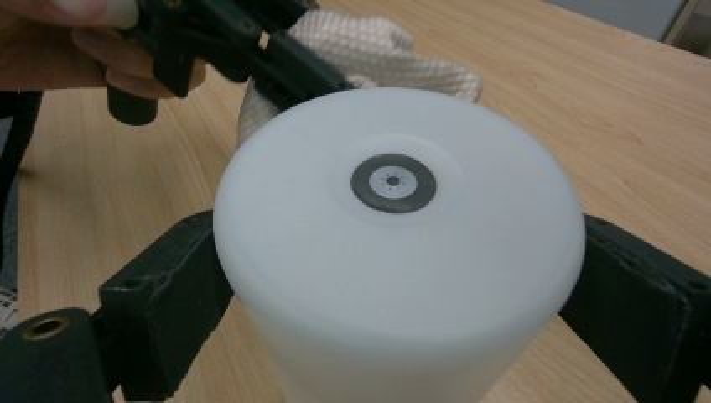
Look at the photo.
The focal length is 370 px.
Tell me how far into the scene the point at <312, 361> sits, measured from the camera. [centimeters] Roughly 6.1 cm
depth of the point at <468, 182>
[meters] Roughly 0.072 m
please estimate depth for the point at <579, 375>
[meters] Roughly 0.166 m
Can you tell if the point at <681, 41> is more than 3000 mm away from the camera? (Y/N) N
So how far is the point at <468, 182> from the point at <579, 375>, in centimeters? Roughly 14.9 cm
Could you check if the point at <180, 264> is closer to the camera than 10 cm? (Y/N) Y
